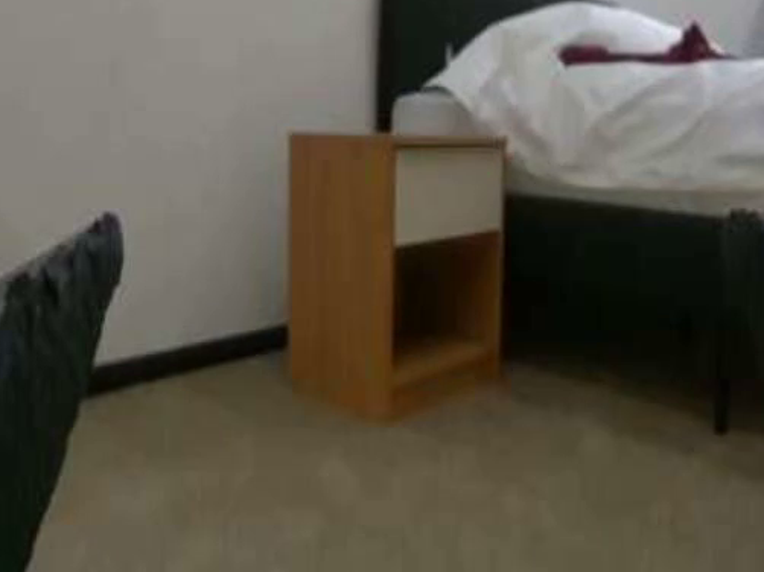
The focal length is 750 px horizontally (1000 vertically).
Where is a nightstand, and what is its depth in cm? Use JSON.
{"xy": [393, 212], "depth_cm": 147.2}
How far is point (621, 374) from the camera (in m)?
1.892
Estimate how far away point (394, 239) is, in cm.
147.7
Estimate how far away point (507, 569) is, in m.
1.042
